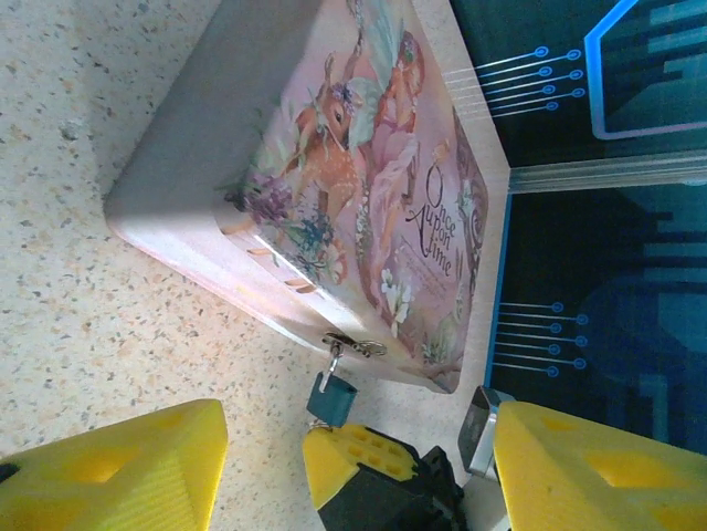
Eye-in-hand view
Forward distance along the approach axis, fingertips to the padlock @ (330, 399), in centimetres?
roughly 11.5 cm
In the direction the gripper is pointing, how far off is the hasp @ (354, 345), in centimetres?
roughly 12.4 cm
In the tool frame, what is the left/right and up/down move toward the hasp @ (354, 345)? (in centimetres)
0.3 cm to the left, 7.4 cm down
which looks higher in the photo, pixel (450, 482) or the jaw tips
the jaw tips
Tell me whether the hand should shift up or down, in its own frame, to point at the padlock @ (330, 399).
down
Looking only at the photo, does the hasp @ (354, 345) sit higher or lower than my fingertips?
higher
